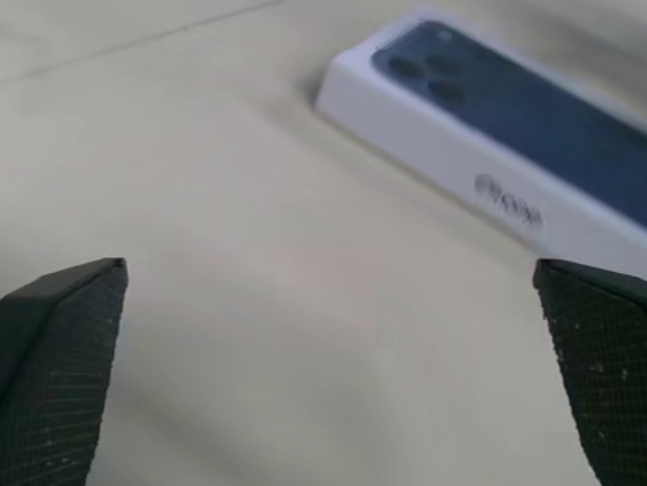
[request] Give the depth of the surface at [612, 256] relative to the camera. Reply in plain English.
[reply] The surface at [612, 256] sits about 0.231 meters away.
[request] Give the depth of the surface at [177, 30] relative to the camera. Reply in plain English.
[reply] The surface at [177, 30] sits about 0.269 meters away.
[request] Give the depth of the surface at [312, 137] relative to the camera. Reply in plain English.
[reply] The surface at [312, 137] sits about 0.245 meters away.
[request] Give the depth of the surface at [320, 112] relative to the camera. Reply in plain English.
[reply] The surface at [320, 112] sits about 0.255 meters away.
